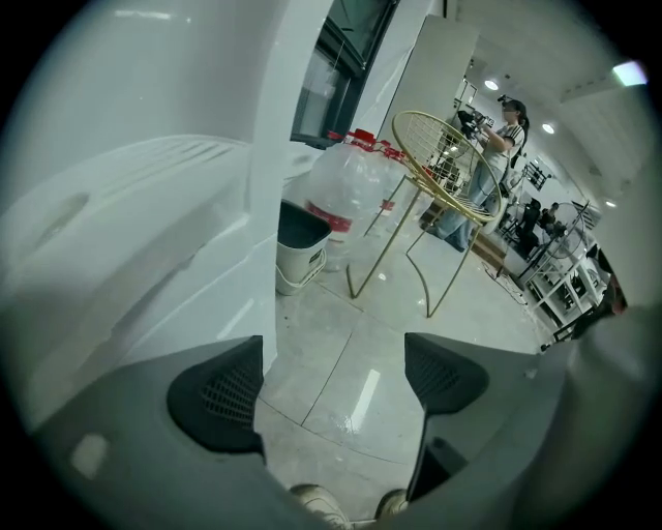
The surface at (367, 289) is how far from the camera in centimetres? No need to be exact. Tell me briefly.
The surface at (367, 289) has a depth from the camera of 66 cm.
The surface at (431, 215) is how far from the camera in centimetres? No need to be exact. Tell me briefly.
The surface at (431, 215) has a depth from the camera of 181 cm.
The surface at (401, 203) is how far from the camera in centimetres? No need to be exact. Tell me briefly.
The surface at (401, 203) has a depth from the camera of 99 cm.
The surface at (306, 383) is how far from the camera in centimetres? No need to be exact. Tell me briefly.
The surface at (306, 383) has a depth from the camera of 35 cm.
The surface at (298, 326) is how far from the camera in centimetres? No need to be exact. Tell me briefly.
The surface at (298, 326) has a depth from the camera of 46 cm.
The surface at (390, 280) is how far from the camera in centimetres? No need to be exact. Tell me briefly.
The surface at (390, 280) has a depth from the camera of 75 cm.
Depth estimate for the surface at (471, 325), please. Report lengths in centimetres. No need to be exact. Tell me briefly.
The estimated depth of the surface at (471, 325) from the camera is 67 cm.
